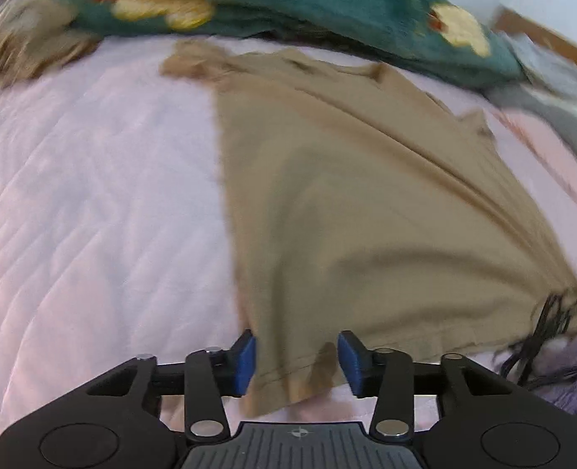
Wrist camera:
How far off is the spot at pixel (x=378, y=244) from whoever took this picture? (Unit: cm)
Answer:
It's about 20.3 cm away.
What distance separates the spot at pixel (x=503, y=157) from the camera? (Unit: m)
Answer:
Its depth is about 0.484 m.
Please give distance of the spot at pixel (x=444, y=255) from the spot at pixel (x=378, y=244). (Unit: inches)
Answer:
That's roughly 2.4 in.
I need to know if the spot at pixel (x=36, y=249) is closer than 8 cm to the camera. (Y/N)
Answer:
N.
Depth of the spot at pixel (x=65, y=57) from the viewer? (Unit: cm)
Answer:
It's 38.9 cm away.
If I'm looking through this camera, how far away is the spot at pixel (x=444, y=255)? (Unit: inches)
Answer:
Roughly 8.6 in from the viewpoint.
